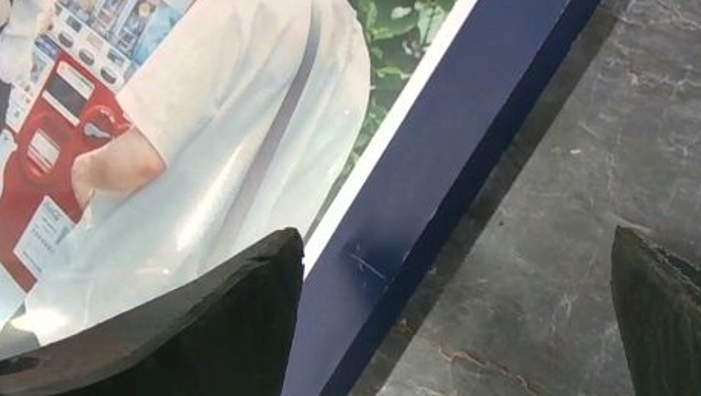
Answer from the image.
1. Need depth of point 66,116 from the camera. (in cm) Answer in JSON.
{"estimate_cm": 23.3}
2. What's the range from the camera to point 314,239? (in cm) Answer in JSON.
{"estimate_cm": 18.2}
3. Quick check: how far is point 314,239 from point 337,230? (in cm) Answer in JSON.
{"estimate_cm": 0.8}
4. I need the actual distance from point 683,172 to point 430,294, not the on-screen one. (in cm) Answer in JSON.
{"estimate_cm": 7.2}
